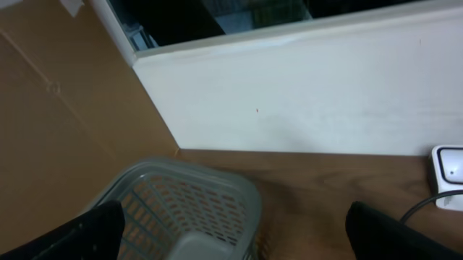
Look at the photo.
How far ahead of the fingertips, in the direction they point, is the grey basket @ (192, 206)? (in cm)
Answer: 30.9
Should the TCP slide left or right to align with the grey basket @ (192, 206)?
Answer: left
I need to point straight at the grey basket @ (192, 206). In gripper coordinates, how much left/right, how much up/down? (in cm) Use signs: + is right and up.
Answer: [-8.8, -29.5]
